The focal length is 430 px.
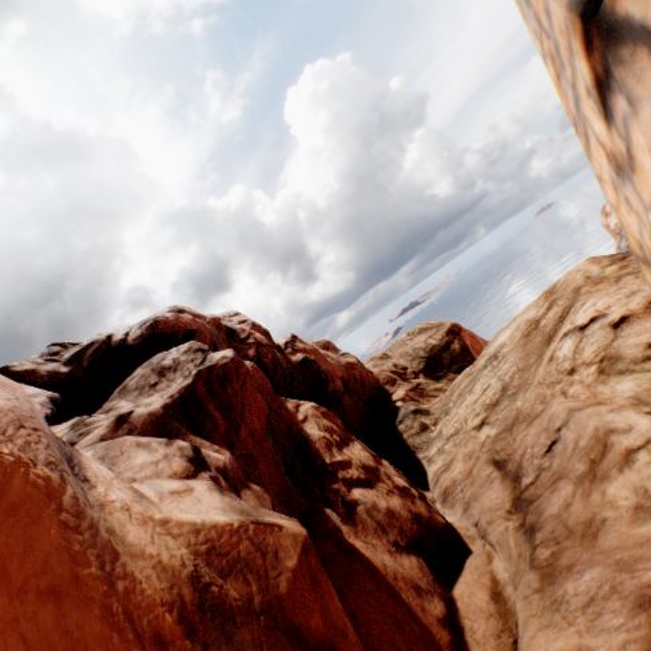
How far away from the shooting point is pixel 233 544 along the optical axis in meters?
2.53

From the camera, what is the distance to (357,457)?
12.7 metres

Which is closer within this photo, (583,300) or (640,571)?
(640,571)

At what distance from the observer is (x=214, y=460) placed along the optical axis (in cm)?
508

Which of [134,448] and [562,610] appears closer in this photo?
[134,448]

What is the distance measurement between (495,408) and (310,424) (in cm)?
598

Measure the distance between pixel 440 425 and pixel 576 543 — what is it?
11.0 m

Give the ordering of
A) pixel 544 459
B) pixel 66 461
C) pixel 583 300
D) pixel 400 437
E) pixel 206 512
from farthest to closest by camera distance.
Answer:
pixel 400 437
pixel 583 300
pixel 544 459
pixel 206 512
pixel 66 461

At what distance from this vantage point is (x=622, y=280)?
12.2 m

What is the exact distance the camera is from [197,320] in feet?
51.8

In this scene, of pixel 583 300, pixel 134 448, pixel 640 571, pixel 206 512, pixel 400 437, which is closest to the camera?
pixel 206 512

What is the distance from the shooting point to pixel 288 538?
8.86 feet

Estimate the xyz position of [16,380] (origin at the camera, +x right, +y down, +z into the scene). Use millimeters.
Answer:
(-8948, 1617, 11734)

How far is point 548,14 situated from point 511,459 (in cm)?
947

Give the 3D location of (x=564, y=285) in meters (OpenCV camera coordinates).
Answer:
(7.78, -1.24, 14.66)

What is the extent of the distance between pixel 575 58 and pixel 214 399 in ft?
29.2

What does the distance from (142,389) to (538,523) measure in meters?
9.31

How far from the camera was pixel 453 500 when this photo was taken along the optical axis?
42.8ft

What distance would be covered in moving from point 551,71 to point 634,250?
129 inches

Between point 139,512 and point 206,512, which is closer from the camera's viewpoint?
point 139,512

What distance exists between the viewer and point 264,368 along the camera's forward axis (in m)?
18.0

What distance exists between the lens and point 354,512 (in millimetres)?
10217

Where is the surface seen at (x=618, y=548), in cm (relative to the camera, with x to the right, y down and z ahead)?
(407, 315, 610)
